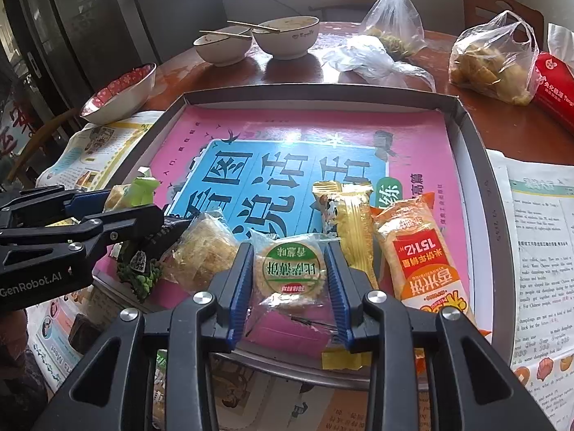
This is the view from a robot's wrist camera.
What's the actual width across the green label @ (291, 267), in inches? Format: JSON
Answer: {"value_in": 1.0}
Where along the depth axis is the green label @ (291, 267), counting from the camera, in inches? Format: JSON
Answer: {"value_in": 4.0}
